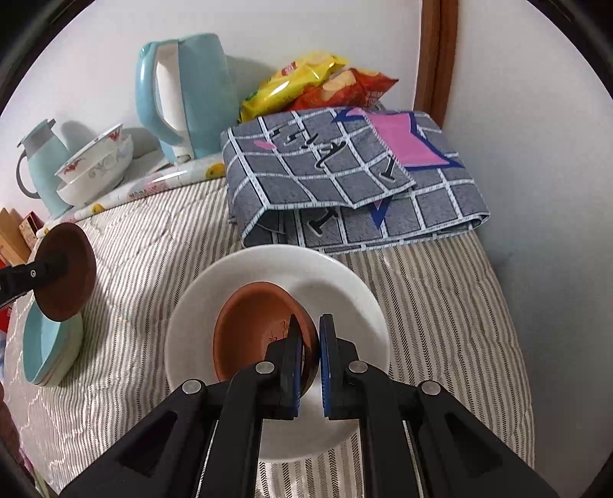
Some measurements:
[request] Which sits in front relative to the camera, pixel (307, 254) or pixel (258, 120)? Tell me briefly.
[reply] pixel (307, 254)
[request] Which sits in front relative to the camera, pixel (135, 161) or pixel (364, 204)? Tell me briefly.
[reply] pixel (364, 204)
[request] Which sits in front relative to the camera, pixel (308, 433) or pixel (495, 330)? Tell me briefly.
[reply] pixel (308, 433)
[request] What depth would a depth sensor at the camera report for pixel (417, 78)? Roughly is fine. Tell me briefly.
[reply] About 341 millimeters from the camera.
